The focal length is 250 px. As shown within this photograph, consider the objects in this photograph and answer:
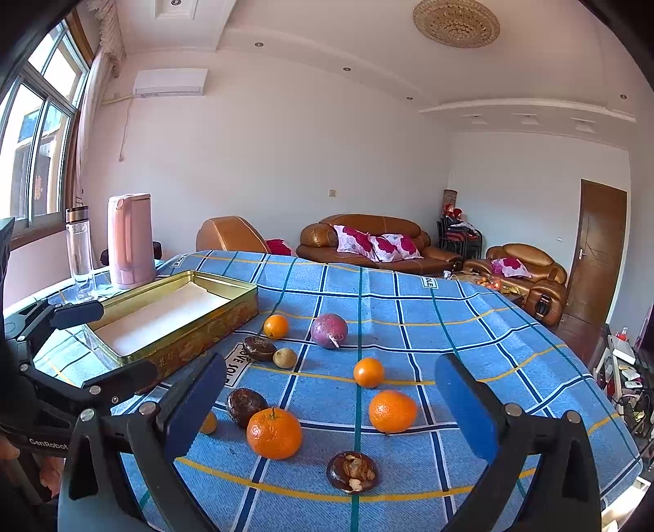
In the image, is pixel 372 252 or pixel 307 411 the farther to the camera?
pixel 372 252

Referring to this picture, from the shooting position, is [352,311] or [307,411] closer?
[307,411]

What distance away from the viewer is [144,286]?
372mm

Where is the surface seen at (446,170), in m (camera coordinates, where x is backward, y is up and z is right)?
(-3.993, 2.074, 2.170)

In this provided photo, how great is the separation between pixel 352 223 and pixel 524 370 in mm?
2853

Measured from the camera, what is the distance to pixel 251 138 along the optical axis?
2.279 meters

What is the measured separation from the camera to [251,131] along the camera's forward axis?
7.372ft

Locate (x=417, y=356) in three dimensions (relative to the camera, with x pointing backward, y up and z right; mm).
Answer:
(-338, -108, 127)

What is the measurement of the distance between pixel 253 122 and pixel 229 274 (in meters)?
2.470

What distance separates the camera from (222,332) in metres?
0.343

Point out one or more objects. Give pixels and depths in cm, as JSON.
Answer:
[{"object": "small yellowish fruit", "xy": [285, 357], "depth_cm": 29.0}, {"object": "blue checked tablecloth", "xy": [470, 336], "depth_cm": 36.7}, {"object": "whole dark fruit", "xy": [245, 405], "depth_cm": 20.0}, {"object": "split dark fruit", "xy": [352, 471], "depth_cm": 14.6}, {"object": "purple round fruit", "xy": [329, 330], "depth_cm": 33.1}, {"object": "largest orange", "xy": [274, 433], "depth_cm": 16.4}]

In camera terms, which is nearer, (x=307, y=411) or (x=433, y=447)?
(x=433, y=447)

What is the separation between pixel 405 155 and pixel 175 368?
4.017 metres

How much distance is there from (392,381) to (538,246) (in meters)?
4.066

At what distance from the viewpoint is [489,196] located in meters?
3.424

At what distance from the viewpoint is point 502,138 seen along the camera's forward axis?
9.800ft

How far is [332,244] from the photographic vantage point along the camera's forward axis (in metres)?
2.661

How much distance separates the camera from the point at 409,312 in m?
0.452
